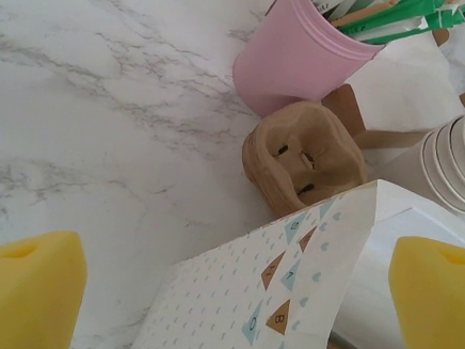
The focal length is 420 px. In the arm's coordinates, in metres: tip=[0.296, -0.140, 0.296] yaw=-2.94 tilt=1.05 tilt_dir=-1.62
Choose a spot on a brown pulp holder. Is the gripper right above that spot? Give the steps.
Brown pulp holder: at (305, 155)
Spot straight below the gripper: (97, 319)
Gap right in the picture ~ 0.179 m
Gap up in the picture ~ 0.159 m
Picture right, in the arm's axes = (cos(yaw), sin(yaw)) = (cos(-2.94), sin(-2.94)) = (-0.980, -0.200)
Picture up, in the arm's axes = (-sin(yaw), cos(yaw)) = (0.200, -0.980)
Move = gap right * picture right + gap up * picture up = 0.179 * (-0.980, -0.200) + 0.159 * (0.200, -0.980) = (-0.144, -0.192) m
New position = tip + move = (0.296, -0.140) + (-0.144, -0.192) = (0.152, -0.332) m
Length of the move = sqrt((-0.144)**2 + (-0.192)**2) = 0.240 m
Lined up (within 0.02 m)? 0.240 >= 0.02, so no
